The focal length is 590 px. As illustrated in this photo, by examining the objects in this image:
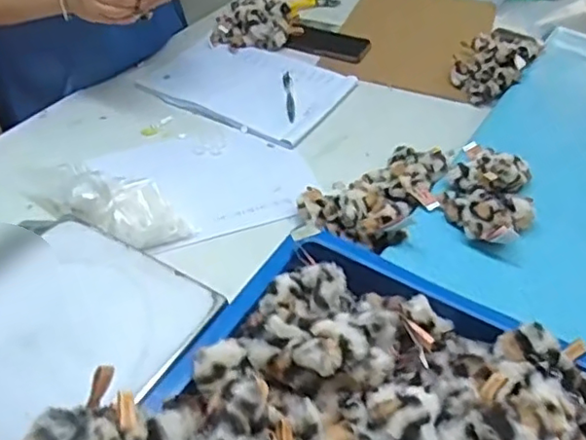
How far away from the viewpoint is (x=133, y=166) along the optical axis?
82.5 centimetres

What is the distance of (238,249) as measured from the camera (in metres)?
0.738

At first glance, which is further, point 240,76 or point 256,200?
point 240,76

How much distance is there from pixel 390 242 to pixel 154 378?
33.2 cm

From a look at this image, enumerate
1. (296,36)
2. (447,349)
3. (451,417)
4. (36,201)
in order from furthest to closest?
(296,36) > (36,201) > (447,349) > (451,417)

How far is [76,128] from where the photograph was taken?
868 millimetres

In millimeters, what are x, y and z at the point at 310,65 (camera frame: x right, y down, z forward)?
(29, -260, 1003)

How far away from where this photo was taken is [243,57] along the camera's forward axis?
1033 millimetres

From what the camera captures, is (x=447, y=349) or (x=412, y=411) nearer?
(x=412, y=411)

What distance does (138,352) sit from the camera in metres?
0.500

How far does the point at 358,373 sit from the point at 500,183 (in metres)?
0.391

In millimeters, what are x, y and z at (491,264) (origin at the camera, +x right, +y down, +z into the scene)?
(233, 52, 700)

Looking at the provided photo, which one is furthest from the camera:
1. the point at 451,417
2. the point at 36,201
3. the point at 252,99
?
the point at 252,99

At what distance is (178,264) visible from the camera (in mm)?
708

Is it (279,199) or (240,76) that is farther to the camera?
(240,76)

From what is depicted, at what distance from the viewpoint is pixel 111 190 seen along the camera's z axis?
0.723 m

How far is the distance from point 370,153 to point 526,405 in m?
0.530

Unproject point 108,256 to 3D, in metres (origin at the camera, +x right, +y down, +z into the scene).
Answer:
(-0.177, 0.035, 0.569)

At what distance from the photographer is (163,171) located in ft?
2.703

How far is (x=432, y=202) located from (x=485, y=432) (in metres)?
0.404

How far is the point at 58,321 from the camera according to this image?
1.698ft

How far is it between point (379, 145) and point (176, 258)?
350mm

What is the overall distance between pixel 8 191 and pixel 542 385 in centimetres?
67.7
